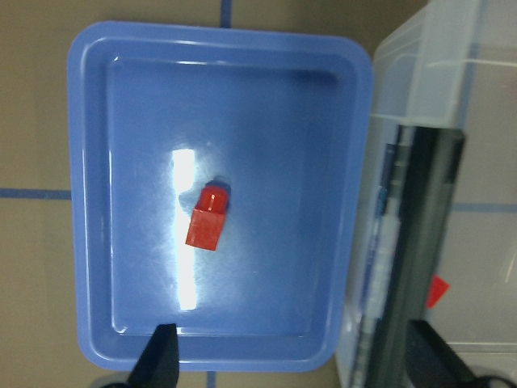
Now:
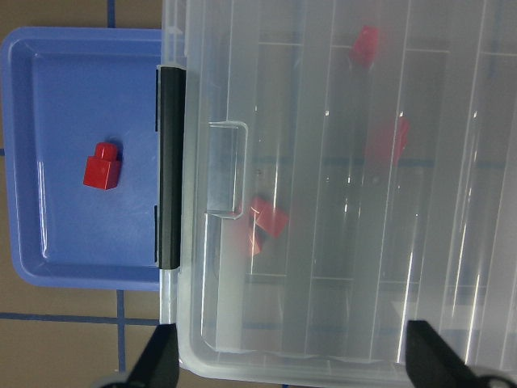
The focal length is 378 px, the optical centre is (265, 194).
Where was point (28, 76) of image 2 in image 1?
[100, 90]
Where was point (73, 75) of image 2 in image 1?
[167, 91]
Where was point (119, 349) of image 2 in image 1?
out of view
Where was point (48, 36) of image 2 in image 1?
[138, 35]
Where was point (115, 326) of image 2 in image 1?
out of view
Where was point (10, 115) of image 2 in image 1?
[78, 149]
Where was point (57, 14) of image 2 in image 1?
[148, 2]
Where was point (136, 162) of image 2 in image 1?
[248, 210]
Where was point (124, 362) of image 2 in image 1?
out of view
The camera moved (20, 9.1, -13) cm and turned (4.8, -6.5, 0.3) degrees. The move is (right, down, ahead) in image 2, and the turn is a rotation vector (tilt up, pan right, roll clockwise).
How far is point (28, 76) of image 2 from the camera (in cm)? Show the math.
Match in image 1: (100, 90)
Lens distortion: small
Without the rotation = (100, 90) rotated by (-4.8, 6.5, -0.3) degrees = (151, 128)
Parallax in x = 151 - 28 = 123 px
Pixels from centre = 151 - 265 = -114 px
Depth = (focal length * move right - pixels from centre * move ahead) / parallax = (378 * 20 - (-114) * (-13)) / 123 = (7560 - 1482) / 123 = 6078 / 123 = 49.4 cm
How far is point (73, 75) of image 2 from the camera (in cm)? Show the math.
Match in image 1: (167, 91)
Lens distortion: small
Without the rotation = (167, 91) rotated by (-4.8, 6.5, -0.3) degrees = (213, 127)
Parallax in x = 213 - 73 = 140 px
Pixels from centre = 213 - 265 = -52 px
Depth = (focal length * move right - pixels from centre * move ahead) / parallax = (378 * 20 - (-52) * (-13)) / 140 = (7560 - 676) / 140 = 6884 / 140 = 49.2 cm
